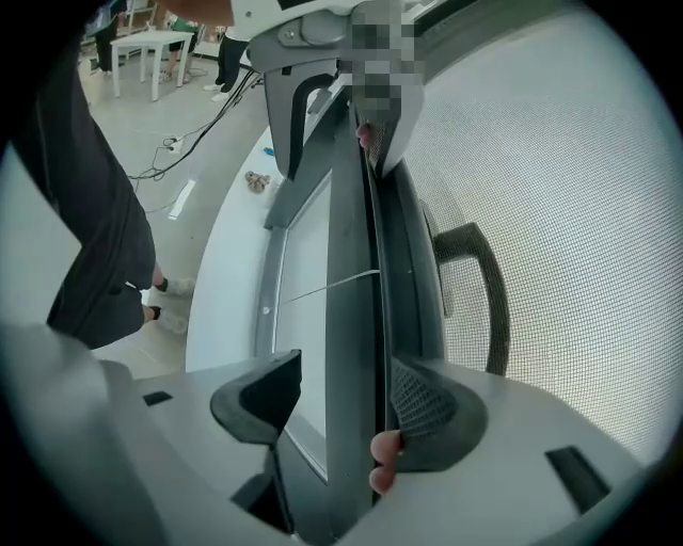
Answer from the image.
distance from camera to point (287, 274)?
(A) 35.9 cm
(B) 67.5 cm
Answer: B
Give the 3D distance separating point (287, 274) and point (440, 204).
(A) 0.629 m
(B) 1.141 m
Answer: A
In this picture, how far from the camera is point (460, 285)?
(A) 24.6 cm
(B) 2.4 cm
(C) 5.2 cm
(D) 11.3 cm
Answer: D
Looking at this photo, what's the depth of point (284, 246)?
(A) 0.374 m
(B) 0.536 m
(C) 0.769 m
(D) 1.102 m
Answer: C
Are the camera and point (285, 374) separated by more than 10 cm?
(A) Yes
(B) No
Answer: B
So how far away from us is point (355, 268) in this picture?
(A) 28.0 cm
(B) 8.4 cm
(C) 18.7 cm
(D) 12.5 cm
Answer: D
